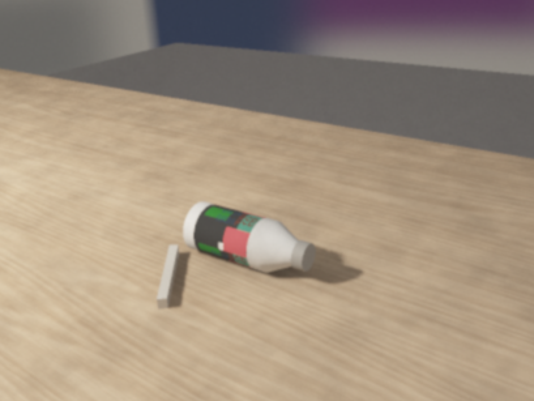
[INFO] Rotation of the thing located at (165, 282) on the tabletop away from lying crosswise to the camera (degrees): 88
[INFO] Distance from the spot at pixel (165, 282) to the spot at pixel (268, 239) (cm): 11.6
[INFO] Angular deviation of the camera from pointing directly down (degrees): 64
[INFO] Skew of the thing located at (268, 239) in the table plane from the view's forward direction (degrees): 56
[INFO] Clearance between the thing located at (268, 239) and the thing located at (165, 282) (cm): 1.1
